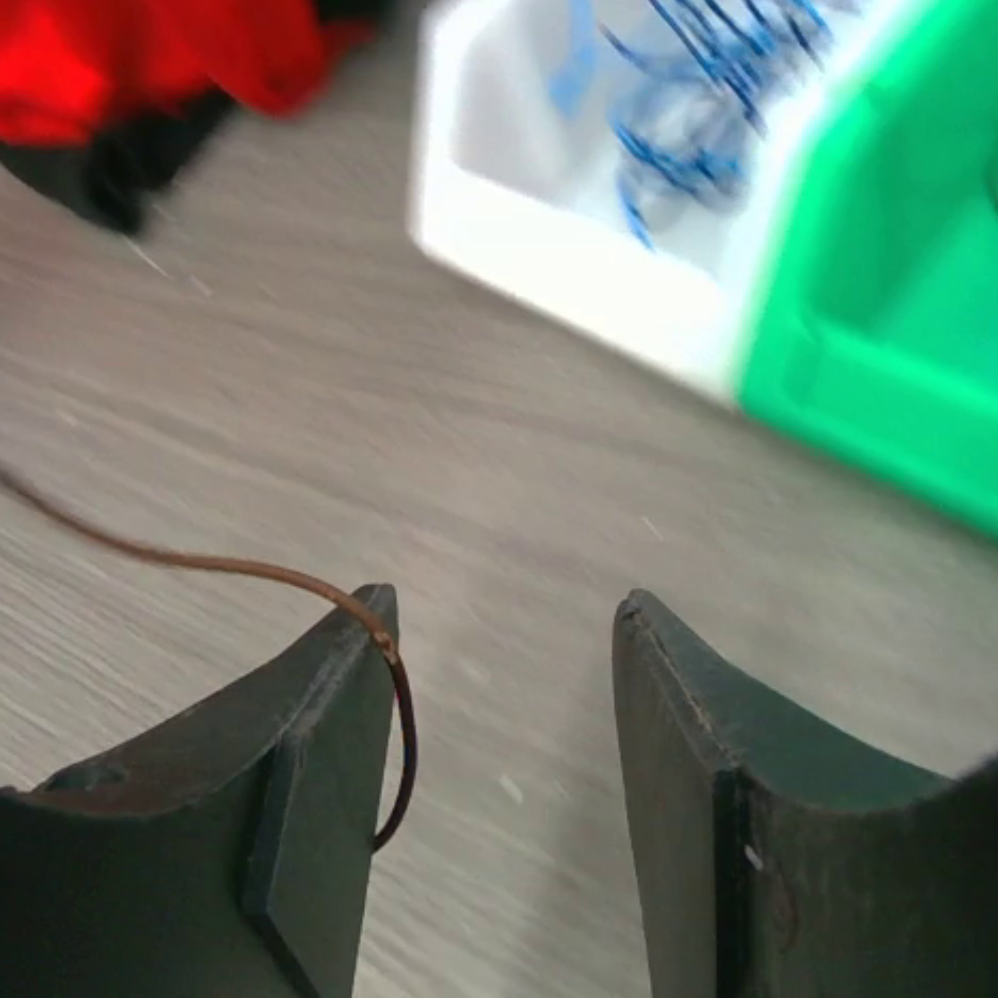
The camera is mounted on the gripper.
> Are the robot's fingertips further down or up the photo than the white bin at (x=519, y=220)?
Down.
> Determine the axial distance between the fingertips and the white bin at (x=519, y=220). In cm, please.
14.9
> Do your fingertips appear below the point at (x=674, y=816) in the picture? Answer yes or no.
No.
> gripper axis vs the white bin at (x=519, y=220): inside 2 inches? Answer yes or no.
Yes.
